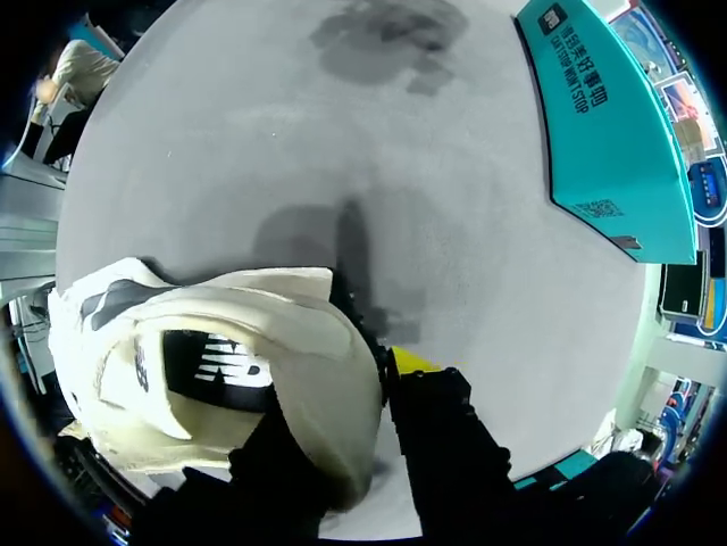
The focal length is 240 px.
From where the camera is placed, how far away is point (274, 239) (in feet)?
0.490

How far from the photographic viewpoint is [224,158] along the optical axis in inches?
5.63

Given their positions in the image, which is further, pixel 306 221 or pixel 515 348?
pixel 515 348

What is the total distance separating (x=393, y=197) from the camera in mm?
158

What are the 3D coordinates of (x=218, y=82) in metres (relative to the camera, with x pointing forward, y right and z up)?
(0.138, -0.134, 0.160)

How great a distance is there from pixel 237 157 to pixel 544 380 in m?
0.346

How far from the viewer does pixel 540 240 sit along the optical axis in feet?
0.572

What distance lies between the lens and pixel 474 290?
6.56 inches

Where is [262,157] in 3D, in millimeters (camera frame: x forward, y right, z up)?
(147, -74, 74)

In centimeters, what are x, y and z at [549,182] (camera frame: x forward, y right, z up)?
(17.6, 17.5, 7.7)

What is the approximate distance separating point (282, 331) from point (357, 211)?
3.89 inches

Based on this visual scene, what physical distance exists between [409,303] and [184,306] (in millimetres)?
133

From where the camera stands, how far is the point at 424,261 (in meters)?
0.161

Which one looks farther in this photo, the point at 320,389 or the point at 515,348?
the point at 515,348

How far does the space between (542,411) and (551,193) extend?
0.239 meters

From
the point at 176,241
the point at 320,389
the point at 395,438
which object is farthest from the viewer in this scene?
the point at 395,438

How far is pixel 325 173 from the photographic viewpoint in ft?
0.500

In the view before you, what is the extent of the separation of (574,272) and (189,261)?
13.64 inches

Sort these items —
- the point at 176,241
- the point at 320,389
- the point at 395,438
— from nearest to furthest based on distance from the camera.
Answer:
the point at 320,389, the point at 176,241, the point at 395,438

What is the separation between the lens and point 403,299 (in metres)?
0.160

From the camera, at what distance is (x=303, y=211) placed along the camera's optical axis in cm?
15.1

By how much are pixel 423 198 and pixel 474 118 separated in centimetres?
9.4
